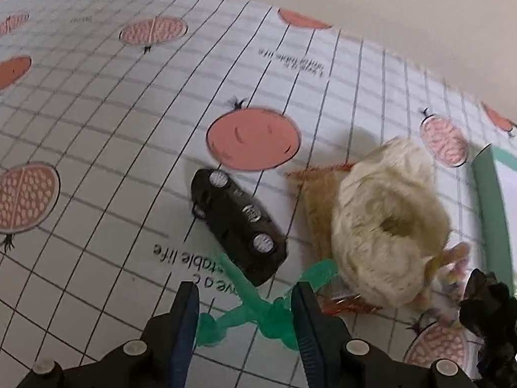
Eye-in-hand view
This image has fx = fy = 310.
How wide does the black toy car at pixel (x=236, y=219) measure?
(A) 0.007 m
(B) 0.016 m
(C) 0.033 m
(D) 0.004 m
C
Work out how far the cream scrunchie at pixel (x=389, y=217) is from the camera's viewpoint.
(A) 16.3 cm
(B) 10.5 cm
A
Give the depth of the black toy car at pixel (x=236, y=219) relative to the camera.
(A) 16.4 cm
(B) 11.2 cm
A
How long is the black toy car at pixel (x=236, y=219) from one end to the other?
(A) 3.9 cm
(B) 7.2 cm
B
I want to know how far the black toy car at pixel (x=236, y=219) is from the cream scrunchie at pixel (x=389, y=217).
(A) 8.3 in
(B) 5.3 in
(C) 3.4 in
C
